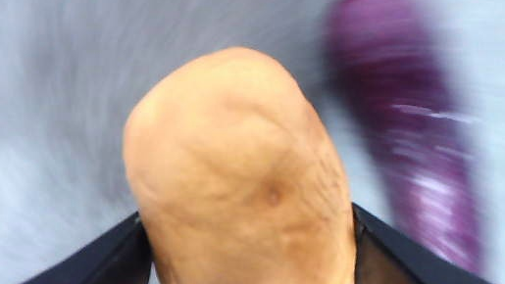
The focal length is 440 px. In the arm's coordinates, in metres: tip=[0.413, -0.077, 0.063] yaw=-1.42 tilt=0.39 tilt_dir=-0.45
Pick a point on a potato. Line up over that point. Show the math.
Potato: pixel (243, 207)
Spot straight below the gripper: (250, 218)
Offset right in the image ≈ -0.009 m
Offset up in the image ≈ 0.010 m
Image right, in the arm's axes = (cos(yaw), sin(yaw)) = (cos(-1.42), sin(-1.42)) = (0.150, -0.989)
Image up, in the arm's axes = (-sin(yaw), cos(yaw)) = (0.989, 0.150)
Move = offset right * image right + offset up * image up = -0.009 * (0.150, -0.989) + 0.010 * (0.989, 0.150) = (0.009, 0.010) m
Goal = tip + move = (0.413, -0.077) + (0.009, 0.010) = (0.422, -0.067) m
Length of the move = sqrt(0.009^2 + 0.010^2) = 0.013 m
Lined up to begin with (within 0.02 m)? 0.013 < 0.02, so yes
